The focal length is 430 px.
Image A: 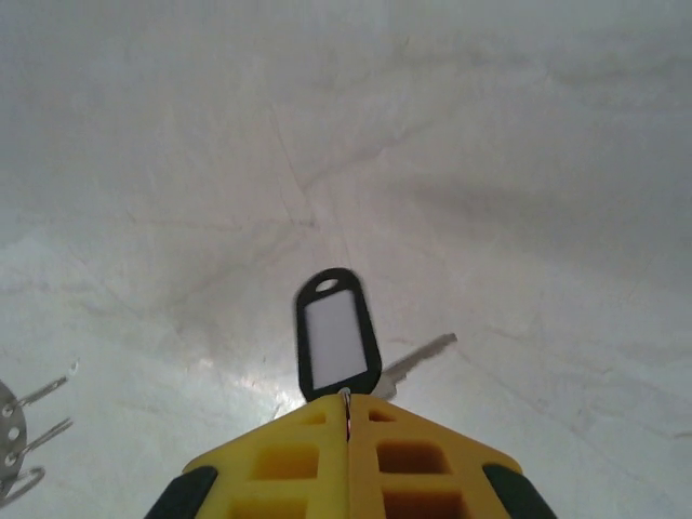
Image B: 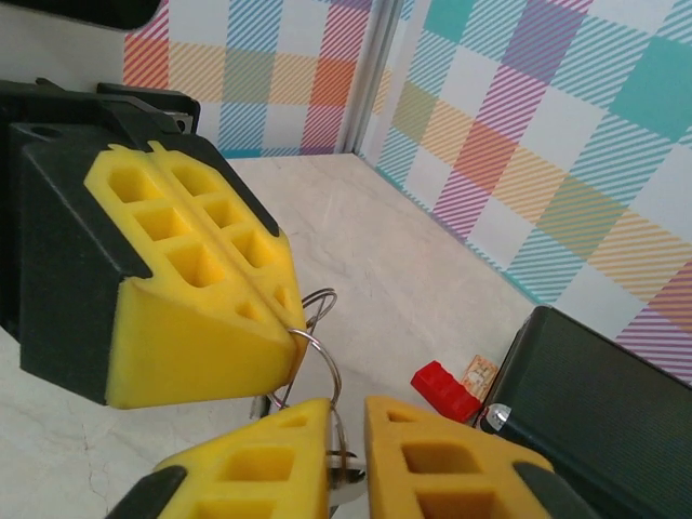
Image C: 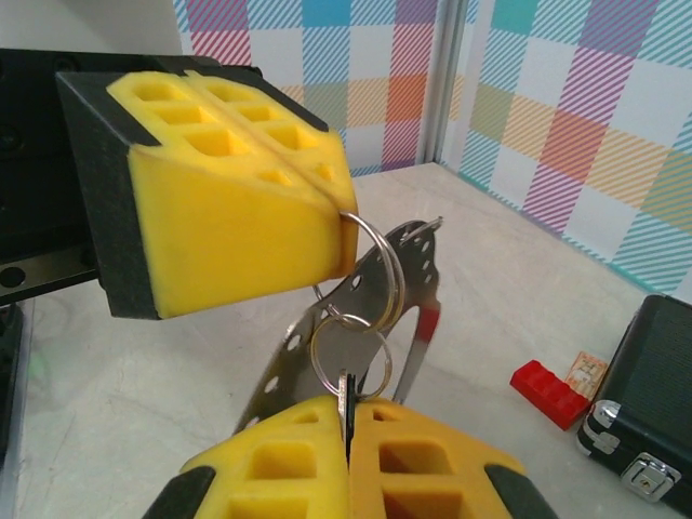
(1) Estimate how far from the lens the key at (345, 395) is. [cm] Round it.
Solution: 9 centimeters
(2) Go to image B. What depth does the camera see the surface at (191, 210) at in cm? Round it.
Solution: 10 centimeters
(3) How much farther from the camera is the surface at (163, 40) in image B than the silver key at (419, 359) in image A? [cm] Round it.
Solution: 42 centimeters
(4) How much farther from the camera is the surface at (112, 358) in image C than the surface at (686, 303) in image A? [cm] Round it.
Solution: 28 centimeters
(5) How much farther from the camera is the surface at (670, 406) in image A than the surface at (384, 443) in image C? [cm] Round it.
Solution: 10 centimeters
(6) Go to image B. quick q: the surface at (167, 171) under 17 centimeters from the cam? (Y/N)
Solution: Y
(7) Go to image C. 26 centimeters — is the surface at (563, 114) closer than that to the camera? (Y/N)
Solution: N
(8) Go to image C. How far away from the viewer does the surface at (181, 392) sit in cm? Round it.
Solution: 41 centimeters
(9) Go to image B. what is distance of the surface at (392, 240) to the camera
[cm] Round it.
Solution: 65 centimeters
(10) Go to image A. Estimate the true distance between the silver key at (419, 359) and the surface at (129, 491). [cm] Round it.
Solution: 18 centimeters
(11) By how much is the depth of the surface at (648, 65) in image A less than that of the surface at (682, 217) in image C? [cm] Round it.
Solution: 37 centimeters
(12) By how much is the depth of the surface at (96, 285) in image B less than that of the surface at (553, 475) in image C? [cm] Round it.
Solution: 27 centimeters
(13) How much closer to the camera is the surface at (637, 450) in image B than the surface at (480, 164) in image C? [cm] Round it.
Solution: 47 centimeters
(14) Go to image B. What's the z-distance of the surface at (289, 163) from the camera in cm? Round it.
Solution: 76 centimeters
